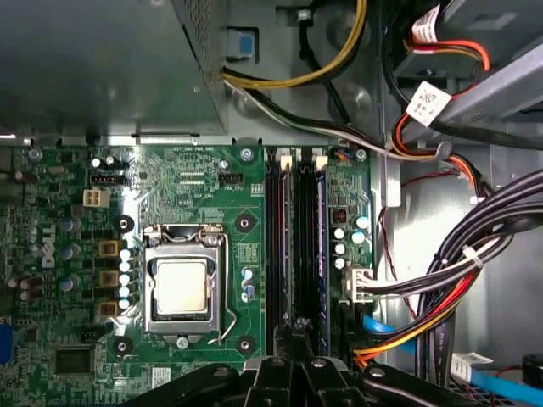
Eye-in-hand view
the CPU socket grip opening (centimetres): 4.7
Distance (the CPU socket located at (185, 264), the motherboard located at (155, 262)) (centimetres): 1.8
the CPU socket measured length (centimetres): 6.6
the motherboard distance to camera (centimetres): 20.4
